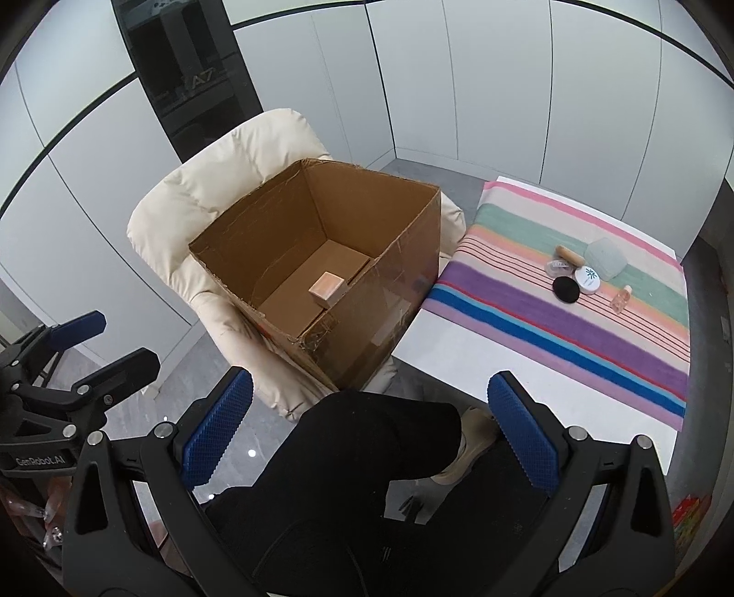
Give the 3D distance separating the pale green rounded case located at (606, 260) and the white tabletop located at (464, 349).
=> approx 34.6 cm
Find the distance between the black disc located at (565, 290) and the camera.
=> Roughly 40.6 cm.
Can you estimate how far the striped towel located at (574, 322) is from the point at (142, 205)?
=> ~84.6 cm
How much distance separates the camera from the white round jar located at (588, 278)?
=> Depth: 39.7 cm.
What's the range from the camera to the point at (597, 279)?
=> Roughly 39.1 cm.
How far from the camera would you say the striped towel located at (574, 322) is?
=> 37.6 cm or so.
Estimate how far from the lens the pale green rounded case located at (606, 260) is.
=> It's about 39.9 cm away.
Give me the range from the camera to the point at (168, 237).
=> About 46.0 cm.
